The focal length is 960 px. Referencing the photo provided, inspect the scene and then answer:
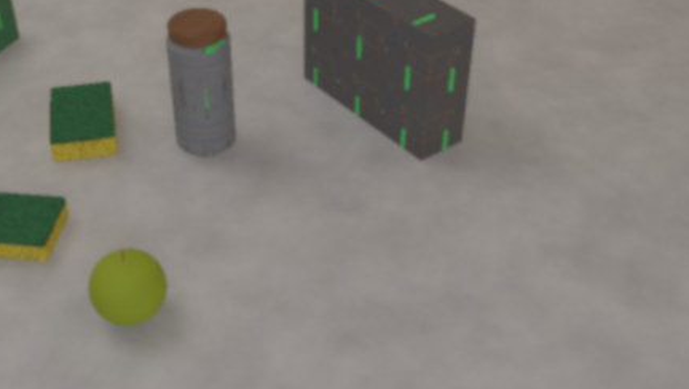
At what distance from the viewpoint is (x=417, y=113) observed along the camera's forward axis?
3.290 ft

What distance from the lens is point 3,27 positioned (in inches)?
46.63

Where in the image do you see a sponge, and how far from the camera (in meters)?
[3,225], 0.897 meters

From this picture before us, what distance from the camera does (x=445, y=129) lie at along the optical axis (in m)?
1.03

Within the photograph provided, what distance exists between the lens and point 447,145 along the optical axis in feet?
3.43

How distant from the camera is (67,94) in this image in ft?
3.49

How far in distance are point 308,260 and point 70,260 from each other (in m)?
0.23

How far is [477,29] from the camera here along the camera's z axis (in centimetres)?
125.0

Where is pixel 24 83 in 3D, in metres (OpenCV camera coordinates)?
(-0.388, -0.135, 1.136)

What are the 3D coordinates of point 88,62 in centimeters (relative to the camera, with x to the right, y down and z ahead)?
(-31.9, -16.5, 117.5)

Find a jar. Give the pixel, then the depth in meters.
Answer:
(201, 82), 0.963 meters

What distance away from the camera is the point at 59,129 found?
1.01m

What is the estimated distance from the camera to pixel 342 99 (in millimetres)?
1105

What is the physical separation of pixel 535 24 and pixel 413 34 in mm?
359
